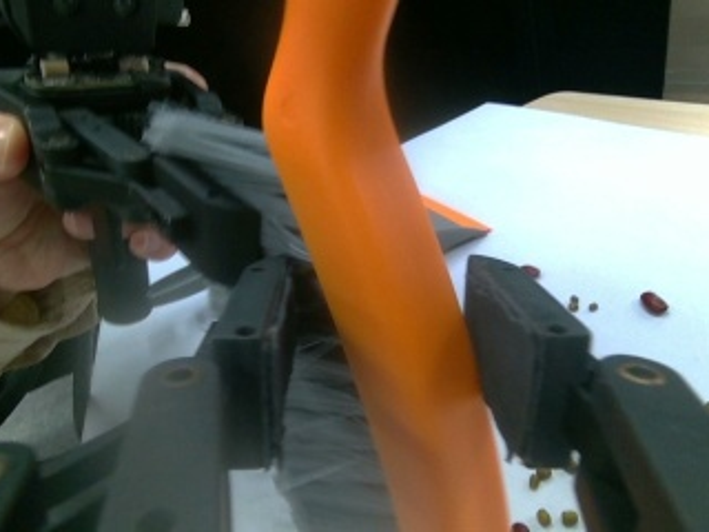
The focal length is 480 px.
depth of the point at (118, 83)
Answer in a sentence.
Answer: I'd estimate 6.7 inches.
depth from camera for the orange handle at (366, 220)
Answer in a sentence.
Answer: The orange handle at (366, 220) sits about 3.2 inches away.
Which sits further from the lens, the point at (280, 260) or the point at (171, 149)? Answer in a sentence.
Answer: The point at (171, 149) lies farther out.
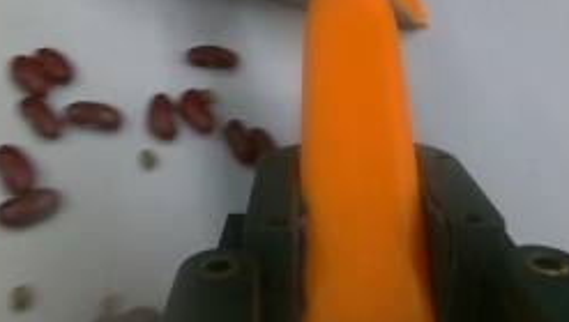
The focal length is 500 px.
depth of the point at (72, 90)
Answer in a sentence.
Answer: I'd estimate 6.3 inches.
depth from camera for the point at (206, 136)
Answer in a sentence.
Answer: The point at (206, 136) sits about 6.3 inches away.
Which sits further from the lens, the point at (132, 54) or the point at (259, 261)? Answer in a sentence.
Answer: The point at (132, 54) lies farther out.
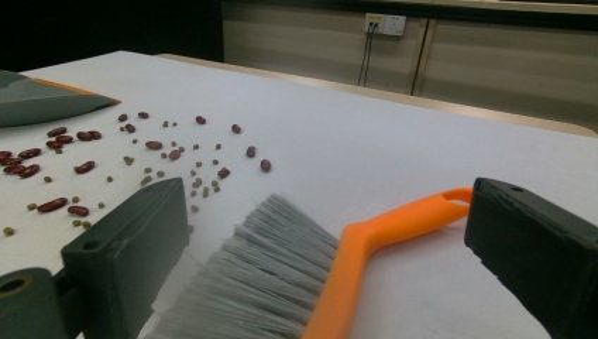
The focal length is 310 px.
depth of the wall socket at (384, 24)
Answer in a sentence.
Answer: I'd estimate 51.8 inches.
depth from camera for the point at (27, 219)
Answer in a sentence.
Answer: The point at (27, 219) sits about 8.0 inches away.
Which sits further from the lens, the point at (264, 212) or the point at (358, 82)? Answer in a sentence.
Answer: The point at (358, 82) lies farther out.
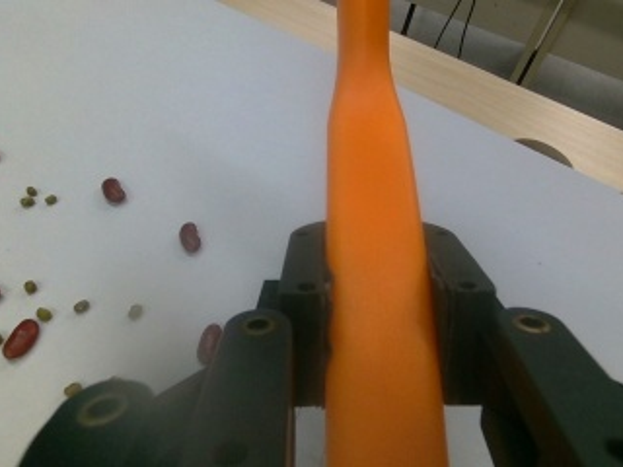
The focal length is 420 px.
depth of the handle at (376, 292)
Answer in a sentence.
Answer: I'd estimate 3.1 inches.
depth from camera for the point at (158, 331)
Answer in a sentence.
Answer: The point at (158, 331) sits about 6.6 inches away.
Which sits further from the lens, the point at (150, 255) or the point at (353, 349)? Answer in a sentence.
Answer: The point at (150, 255) lies farther out.
